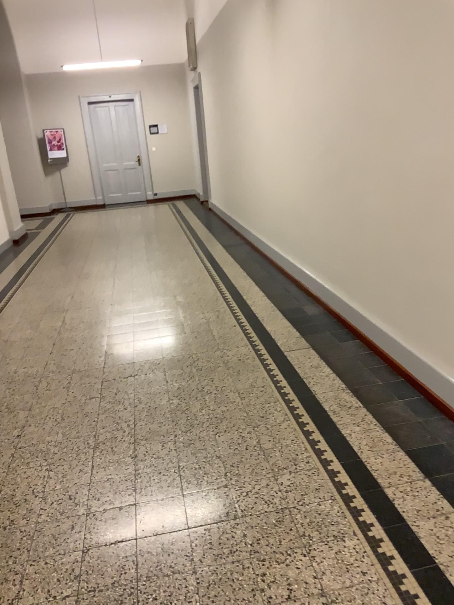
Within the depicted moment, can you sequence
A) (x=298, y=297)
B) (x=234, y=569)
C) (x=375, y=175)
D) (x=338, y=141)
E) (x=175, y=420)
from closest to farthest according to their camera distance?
(x=234, y=569) → (x=175, y=420) → (x=375, y=175) → (x=338, y=141) → (x=298, y=297)

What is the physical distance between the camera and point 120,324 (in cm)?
416

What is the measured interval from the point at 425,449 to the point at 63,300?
367 cm

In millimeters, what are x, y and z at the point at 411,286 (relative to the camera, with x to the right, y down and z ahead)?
(1025, -55, 2789)

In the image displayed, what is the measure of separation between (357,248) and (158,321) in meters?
1.70

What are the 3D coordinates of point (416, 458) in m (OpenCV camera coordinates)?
(0.84, 0.72, 2.23)

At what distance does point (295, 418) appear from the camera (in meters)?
2.62

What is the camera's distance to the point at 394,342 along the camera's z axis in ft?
10.0

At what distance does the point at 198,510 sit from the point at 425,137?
2.00m

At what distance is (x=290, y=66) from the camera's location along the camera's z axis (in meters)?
4.32

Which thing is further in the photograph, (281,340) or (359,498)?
(281,340)

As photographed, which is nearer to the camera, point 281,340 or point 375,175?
point 375,175

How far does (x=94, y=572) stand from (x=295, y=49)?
3968 mm

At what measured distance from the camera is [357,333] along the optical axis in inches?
140

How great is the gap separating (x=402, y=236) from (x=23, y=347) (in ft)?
9.30

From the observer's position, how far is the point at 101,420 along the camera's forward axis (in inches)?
108

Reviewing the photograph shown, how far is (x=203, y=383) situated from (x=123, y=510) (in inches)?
44.2

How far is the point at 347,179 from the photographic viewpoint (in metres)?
3.42

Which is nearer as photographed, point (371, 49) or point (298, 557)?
point (298, 557)

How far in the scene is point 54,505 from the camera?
2.13 meters

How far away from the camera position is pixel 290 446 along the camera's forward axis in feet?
7.83

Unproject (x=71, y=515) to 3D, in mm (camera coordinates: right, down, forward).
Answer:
(-635, 899, 2066)

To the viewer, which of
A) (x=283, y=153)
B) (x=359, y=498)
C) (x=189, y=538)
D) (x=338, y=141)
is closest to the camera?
(x=189, y=538)
